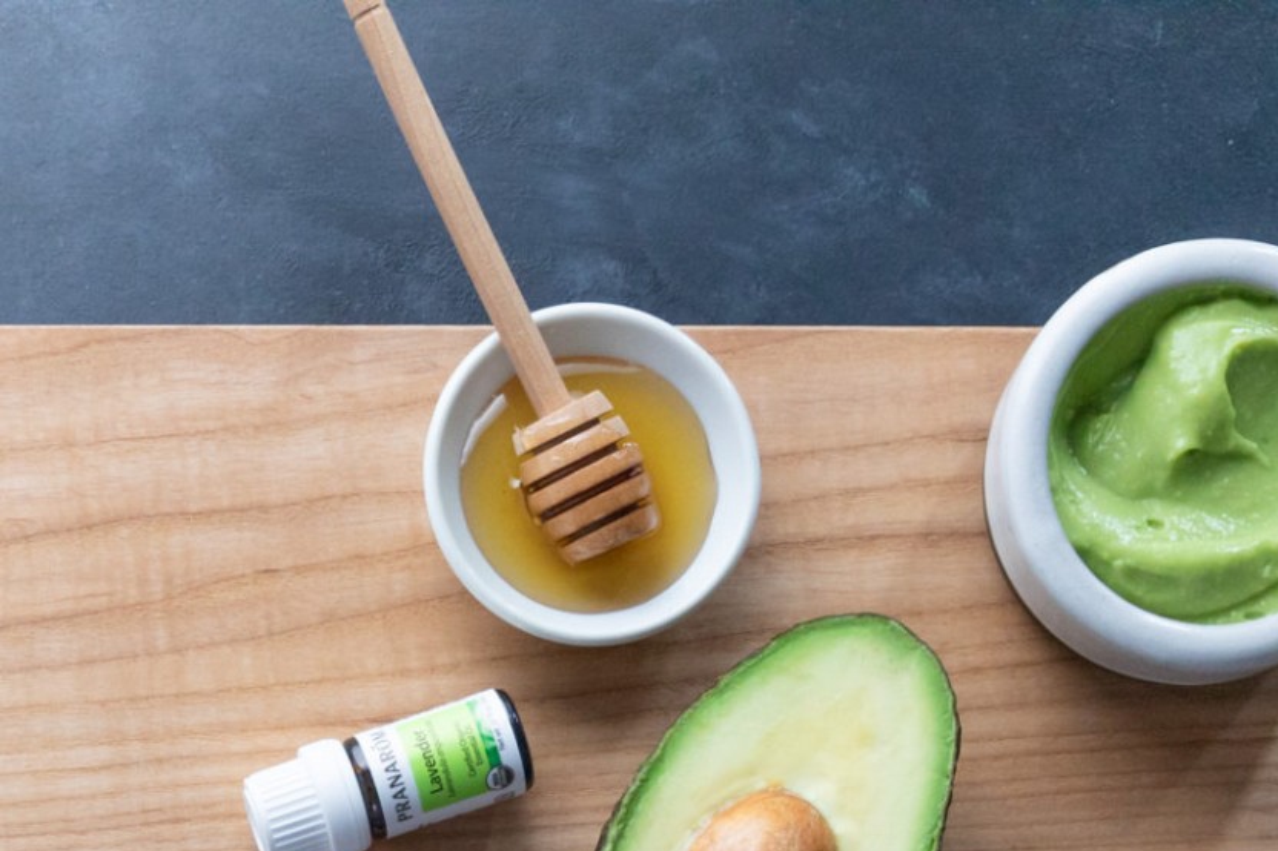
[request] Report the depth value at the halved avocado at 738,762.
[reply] ~48.0 centimeters
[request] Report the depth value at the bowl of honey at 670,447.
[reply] ~51.3 centimeters
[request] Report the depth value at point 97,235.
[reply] ~55.7 centimeters
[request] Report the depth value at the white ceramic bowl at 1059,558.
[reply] ~48.5 centimeters
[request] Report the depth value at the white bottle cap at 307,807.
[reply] ~49.6 centimeters
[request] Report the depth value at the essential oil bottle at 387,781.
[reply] ~49.6 centimeters
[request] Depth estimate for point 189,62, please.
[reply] ~55.9 centimeters
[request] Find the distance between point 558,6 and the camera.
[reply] ~56.2 centimeters
